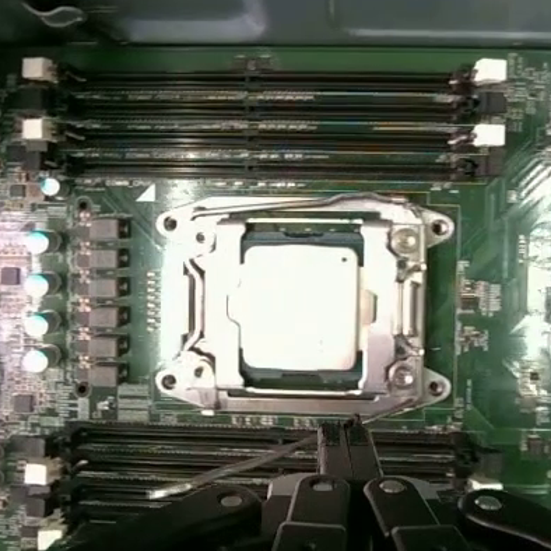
1. Can I get the width of the cpu cover (cm)? Number only.
9.0
2. I'd like the distance from the camera to the cpu cover. [cm] Number only.
18.7
